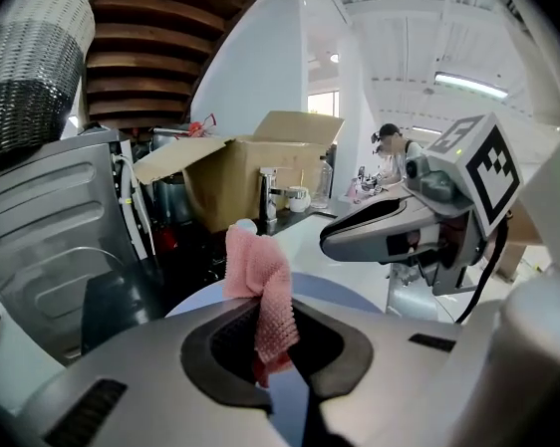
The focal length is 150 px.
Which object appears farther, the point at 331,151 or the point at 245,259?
the point at 331,151

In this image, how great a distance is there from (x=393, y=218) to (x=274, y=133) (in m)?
0.979

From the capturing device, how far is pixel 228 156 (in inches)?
15.99

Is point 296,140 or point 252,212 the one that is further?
point 296,140

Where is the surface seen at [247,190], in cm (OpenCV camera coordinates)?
(-9.9, -10.2, 45.0)

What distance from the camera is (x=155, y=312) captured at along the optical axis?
0.503 ft

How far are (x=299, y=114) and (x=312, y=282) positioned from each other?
1029 mm

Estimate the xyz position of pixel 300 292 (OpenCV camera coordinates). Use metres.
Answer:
(0.029, 0.097, 0.200)

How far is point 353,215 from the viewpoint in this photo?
0.525ft

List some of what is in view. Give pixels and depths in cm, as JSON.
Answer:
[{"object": "pink cloth", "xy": [258, 277], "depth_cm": 10.0}]

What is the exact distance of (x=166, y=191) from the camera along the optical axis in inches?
39.38

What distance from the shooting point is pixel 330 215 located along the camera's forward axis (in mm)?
593

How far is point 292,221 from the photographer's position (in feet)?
1.670

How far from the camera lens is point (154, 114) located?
4.203 ft

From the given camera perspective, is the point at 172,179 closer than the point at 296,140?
No

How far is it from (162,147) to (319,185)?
699 mm

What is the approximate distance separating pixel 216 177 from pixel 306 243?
1.166 ft

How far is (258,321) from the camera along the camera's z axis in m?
0.086
